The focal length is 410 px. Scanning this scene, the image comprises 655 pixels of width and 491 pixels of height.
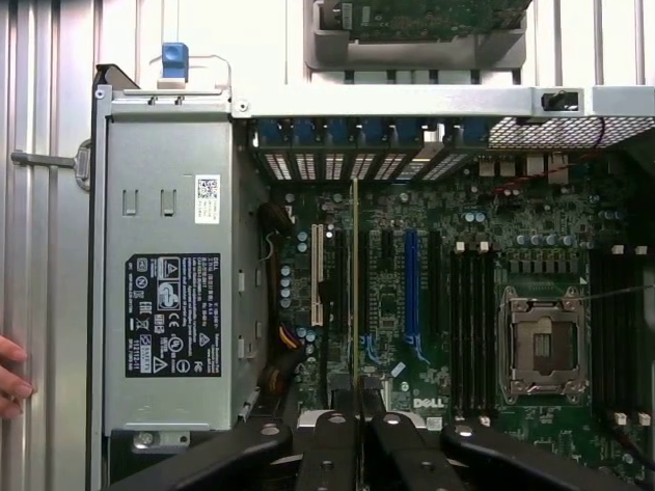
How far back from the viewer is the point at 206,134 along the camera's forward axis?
0.705 ft

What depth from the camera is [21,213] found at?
1.227 ft

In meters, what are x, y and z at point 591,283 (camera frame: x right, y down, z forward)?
(0.233, 0.034, 0.358)

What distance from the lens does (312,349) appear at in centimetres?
35.4

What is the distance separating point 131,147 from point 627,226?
0.400 m

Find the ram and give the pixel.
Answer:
(354,274)

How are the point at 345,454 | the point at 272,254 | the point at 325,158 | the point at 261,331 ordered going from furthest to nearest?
the point at 272,254, the point at 261,331, the point at 325,158, the point at 345,454

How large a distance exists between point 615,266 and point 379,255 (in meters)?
0.208

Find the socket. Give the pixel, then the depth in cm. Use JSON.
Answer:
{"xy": [541, 343], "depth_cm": 35.3}

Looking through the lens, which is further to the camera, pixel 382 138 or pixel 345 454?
pixel 382 138

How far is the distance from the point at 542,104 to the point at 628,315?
0.815ft

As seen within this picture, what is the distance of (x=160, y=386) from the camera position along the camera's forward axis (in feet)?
0.689

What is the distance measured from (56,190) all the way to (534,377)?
462 mm

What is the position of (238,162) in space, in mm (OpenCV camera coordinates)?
(-50, -47, 230)

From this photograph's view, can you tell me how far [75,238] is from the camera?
0.373 metres

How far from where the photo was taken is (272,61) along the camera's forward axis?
386mm

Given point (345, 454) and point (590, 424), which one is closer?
point (345, 454)

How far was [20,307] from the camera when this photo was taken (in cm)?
37.1

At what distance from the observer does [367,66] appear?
38.5 centimetres
